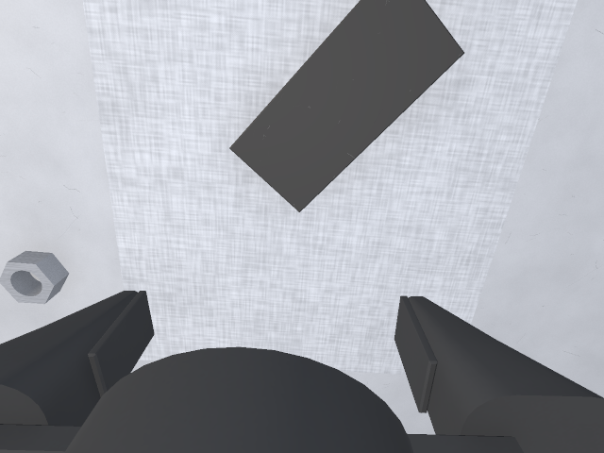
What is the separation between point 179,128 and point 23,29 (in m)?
0.096

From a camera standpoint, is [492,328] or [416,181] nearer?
[416,181]

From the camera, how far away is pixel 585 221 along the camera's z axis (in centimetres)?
23.6

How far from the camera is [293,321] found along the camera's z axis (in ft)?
0.873

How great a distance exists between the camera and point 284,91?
177mm

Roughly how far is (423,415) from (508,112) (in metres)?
0.262

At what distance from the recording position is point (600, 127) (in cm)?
21.2

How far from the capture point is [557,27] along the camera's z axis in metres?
0.191

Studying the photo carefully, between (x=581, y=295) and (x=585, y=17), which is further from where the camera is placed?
(x=581, y=295)

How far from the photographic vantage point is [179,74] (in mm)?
198

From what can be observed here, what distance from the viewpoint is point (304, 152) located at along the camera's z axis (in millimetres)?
189

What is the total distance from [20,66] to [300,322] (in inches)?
9.59

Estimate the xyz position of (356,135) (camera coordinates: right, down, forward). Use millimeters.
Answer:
(30, -50, 186)

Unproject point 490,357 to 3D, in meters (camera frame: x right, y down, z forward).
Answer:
(0.042, 0.029, 0.075)

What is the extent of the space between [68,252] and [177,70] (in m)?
0.152

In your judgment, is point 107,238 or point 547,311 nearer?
point 107,238

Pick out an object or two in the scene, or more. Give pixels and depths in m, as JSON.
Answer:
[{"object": "box", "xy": [346, 95], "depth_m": 0.178}, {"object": "nut", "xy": [27, 283], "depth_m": 0.244}]

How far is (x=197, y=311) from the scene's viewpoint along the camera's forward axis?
0.860 feet
